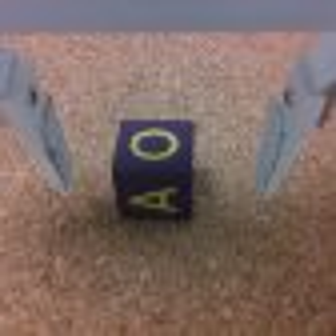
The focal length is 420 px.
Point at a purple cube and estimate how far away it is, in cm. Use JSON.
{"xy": [158, 169], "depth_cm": 16.0}
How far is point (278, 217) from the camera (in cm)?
18.8
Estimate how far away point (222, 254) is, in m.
0.18
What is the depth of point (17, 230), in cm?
18.7
